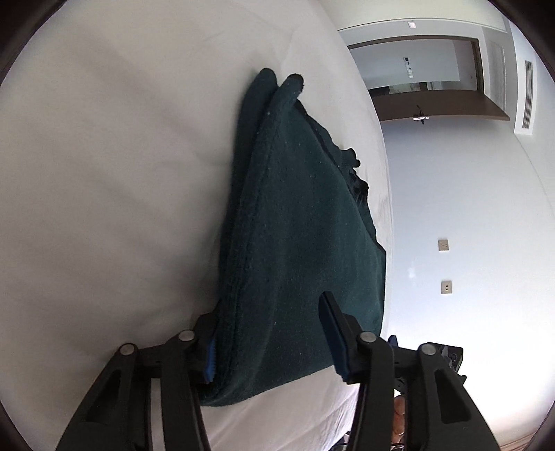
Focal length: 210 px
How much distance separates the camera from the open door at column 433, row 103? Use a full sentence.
The estimated depth of the open door at column 433, row 103 from the camera is 57.7 inches.
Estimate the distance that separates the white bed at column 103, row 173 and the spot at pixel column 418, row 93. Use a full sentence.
The direct distance between the white bed at column 103, row 173 and the spot at pixel column 418, row 93 works out to 112.4 inches.
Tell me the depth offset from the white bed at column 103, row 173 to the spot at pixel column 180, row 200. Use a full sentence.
The depth of the spot at pixel column 180, row 200 minus the depth of the white bed at column 103, row 173 comes out to 1.2 inches.
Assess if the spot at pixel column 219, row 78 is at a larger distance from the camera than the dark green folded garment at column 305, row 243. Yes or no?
No
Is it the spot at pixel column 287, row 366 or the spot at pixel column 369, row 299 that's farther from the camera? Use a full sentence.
Given the spot at pixel column 287, row 366 and the spot at pixel column 369, row 299, the farther one from the lens is the spot at pixel column 369, row 299.
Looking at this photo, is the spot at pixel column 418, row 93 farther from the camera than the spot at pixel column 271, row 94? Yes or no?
Yes
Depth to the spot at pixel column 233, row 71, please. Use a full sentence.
The spot at pixel column 233, row 71 is at a depth of 4.4 inches.
